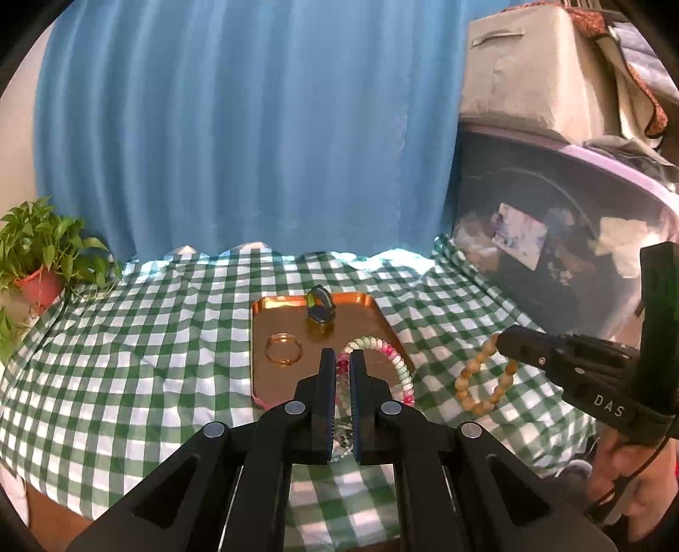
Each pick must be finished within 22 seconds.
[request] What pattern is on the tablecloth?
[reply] Green and white checks
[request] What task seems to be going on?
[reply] Handling bracelets around a tray
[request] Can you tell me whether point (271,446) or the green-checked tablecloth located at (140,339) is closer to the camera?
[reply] point (271,446)
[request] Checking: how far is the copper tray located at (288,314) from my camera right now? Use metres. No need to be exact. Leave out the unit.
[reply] 0.50
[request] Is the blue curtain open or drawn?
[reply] The blue curtain is drawn closed.
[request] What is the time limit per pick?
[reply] The time limit per pick is 22 seconds.
